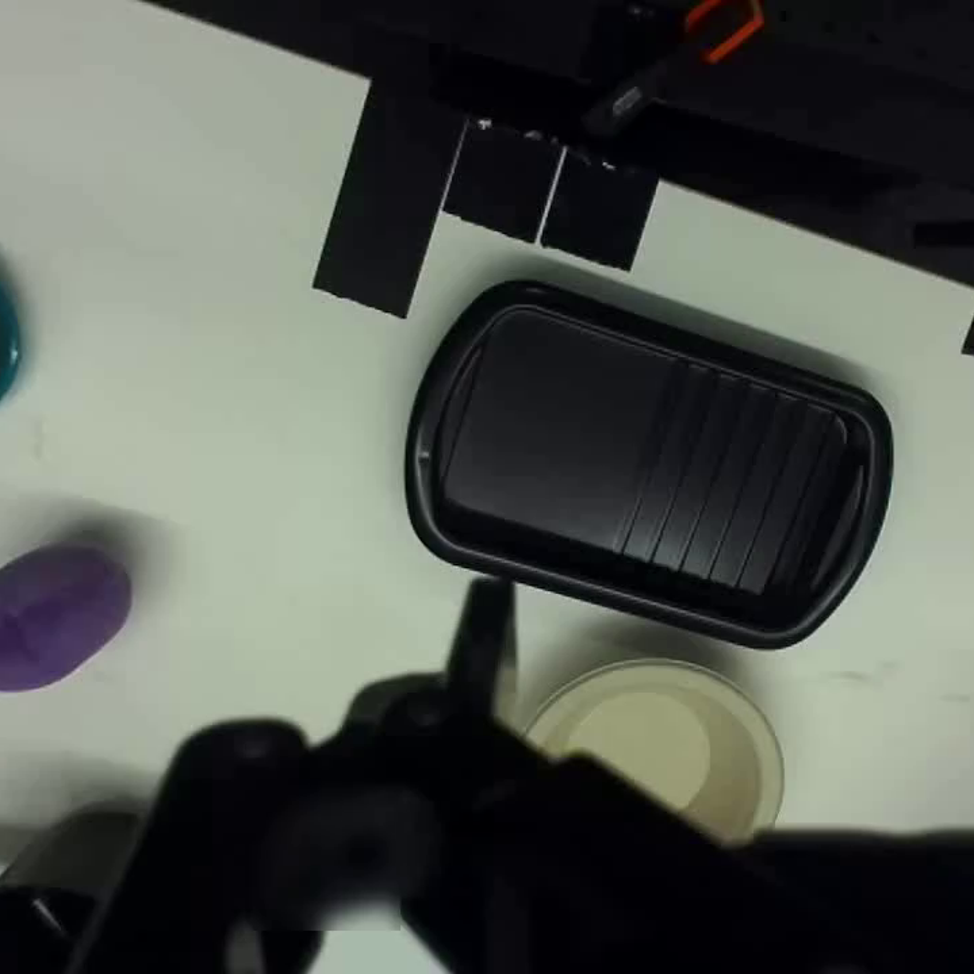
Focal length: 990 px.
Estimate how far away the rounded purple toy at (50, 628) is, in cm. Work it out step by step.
Actual span ≈ 5.9 cm
Edge pixels: (2, 568), (79, 664)
Span in the image = sqrt((79 - 2)^2 + (664 - 568)^2) = 123 px
Depth = focal length * actual span / span in the image = 990 * 5.9 / 123 = 47.5 cm
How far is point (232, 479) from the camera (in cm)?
53.5
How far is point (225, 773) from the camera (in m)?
0.103
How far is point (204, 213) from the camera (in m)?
0.499
